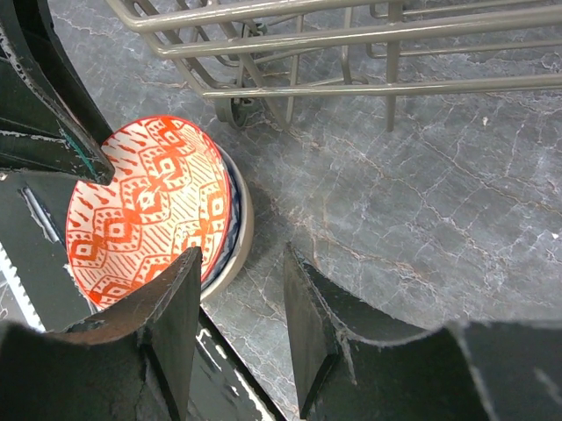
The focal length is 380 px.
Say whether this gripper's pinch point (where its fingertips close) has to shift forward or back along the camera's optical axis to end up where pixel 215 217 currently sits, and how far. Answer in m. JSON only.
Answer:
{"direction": "forward", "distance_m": 0.082}

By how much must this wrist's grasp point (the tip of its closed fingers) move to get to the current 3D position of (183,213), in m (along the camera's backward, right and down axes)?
(-0.098, -0.049, -0.015)

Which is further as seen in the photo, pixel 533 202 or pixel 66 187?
pixel 66 187

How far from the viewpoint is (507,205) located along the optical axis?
23.9cm

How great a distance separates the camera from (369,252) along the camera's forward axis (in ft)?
0.829

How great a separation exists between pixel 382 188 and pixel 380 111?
55 mm

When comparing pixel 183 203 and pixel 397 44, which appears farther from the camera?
pixel 183 203

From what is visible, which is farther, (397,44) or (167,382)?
(397,44)

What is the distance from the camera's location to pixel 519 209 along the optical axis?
0.778 ft

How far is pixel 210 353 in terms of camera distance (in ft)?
0.863

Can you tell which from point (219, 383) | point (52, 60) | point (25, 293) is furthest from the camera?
point (25, 293)

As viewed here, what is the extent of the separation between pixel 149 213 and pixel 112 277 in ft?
0.156

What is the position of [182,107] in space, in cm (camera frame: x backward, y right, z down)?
(-31.6, -8.4, -8.8)

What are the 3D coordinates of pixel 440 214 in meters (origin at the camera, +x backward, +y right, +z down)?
(-0.247, 0.099, 0.002)

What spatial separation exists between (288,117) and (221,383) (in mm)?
197

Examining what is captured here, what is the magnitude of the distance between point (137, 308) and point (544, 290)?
0.230 metres

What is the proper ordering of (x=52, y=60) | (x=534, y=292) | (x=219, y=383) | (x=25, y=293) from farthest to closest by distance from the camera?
(x=25, y=293) → (x=219, y=383) → (x=534, y=292) → (x=52, y=60)

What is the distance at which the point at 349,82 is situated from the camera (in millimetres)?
277

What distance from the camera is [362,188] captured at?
0.863ft

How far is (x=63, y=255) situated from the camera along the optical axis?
1.013ft

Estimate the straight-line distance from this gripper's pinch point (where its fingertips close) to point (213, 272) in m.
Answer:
0.054

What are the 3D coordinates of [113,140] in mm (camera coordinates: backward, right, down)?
(-229, -105, -44)

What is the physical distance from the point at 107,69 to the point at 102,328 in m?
0.348

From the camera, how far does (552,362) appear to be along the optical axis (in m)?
0.034

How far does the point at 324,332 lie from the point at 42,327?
12.56 inches

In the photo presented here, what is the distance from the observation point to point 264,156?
0.286m

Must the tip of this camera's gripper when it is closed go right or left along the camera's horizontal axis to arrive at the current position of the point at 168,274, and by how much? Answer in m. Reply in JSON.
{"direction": "left", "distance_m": 0.018}
